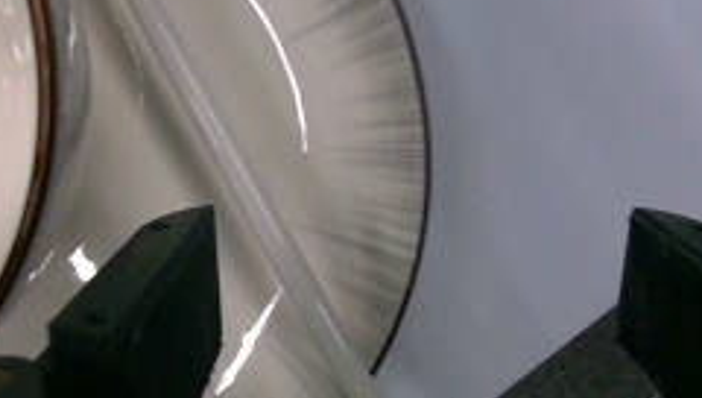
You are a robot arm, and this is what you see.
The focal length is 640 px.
Question: Pick the nearer of point column 194, row 77 and point column 206, row 282.
Answer: Point column 206, row 282

Question: Pick the nearer of point column 650, row 229 and point column 399, row 209.
Answer: Point column 650, row 229

Question: From this vantage point, how far off is the thin white plastic chopstick at column 244, row 203?
Answer: 15.3 centimetres

Question: Does point column 217, row 13 fall at a range of less than 8 centimetres from the camera? Yes or no?
Answer: No

Question: In this image, is point column 393, row 279 over 30 centimetres away from the camera? Yes or no?
Answer: No

